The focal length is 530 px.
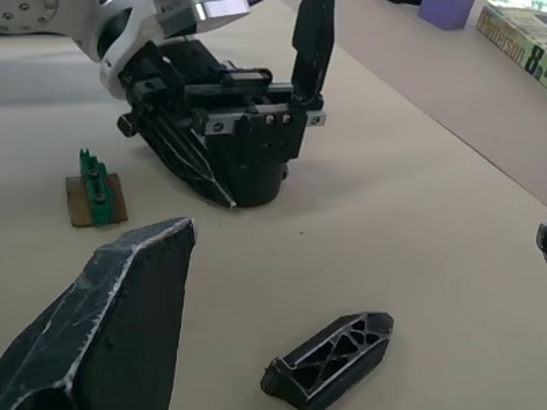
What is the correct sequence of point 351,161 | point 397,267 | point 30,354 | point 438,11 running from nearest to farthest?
point 30,354 < point 397,267 < point 351,161 < point 438,11

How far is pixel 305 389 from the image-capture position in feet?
0.725

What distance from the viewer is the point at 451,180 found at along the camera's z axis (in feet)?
1.254

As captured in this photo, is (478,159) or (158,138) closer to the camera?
(158,138)

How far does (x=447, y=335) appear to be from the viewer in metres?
0.268

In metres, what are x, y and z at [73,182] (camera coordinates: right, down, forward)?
(-0.112, -0.013, 0.316)

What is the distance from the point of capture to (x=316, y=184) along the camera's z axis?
1.156ft

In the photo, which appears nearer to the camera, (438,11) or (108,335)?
(108,335)

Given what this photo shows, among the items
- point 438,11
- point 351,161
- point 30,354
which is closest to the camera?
point 30,354

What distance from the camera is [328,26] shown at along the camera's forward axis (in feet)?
0.928

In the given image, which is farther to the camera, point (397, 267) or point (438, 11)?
point (438, 11)

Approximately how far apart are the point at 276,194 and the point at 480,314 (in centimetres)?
13.8

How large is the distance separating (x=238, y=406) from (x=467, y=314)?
134 mm

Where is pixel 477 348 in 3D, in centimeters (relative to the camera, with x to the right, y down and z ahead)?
(10.5, 7.4, 26.4)

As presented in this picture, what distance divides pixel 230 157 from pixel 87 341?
0.244 m

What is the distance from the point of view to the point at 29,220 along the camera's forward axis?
0.289 m

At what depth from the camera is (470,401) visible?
240 mm

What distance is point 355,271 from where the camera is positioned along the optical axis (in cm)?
29.5

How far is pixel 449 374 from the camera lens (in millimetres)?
249

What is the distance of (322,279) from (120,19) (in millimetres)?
198

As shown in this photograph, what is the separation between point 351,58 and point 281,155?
24.3cm

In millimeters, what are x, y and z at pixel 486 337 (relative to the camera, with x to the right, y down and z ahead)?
(113, 70, 271)

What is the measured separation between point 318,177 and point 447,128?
153 mm
